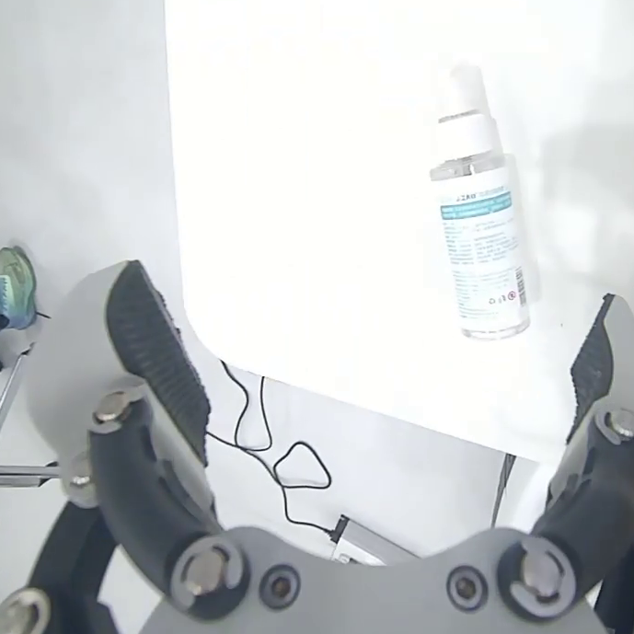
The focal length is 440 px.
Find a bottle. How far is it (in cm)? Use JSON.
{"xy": [473, 193], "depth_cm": 21.4}
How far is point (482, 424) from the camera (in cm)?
29.3
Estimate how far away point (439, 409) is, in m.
0.30
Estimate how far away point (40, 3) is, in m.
1.02
